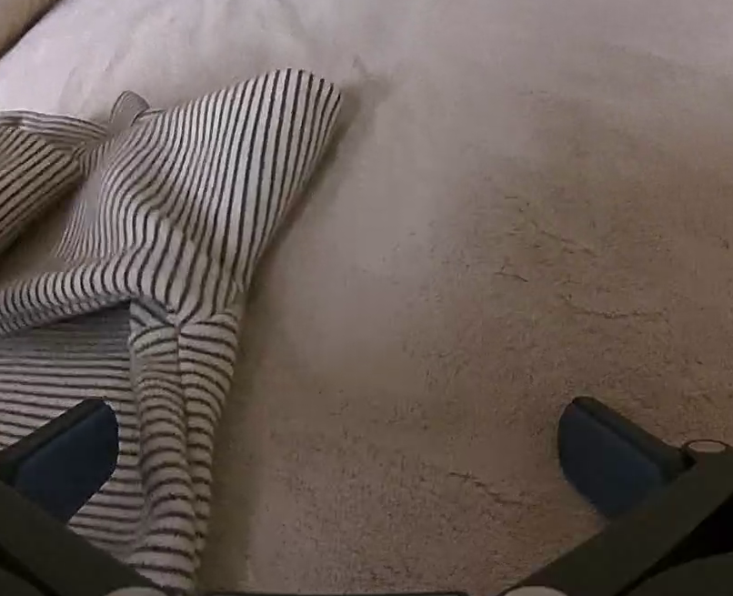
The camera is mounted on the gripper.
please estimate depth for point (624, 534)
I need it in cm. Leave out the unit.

7.1

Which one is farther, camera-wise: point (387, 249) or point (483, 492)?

point (387, 249)

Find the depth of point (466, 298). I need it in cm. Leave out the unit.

17.9

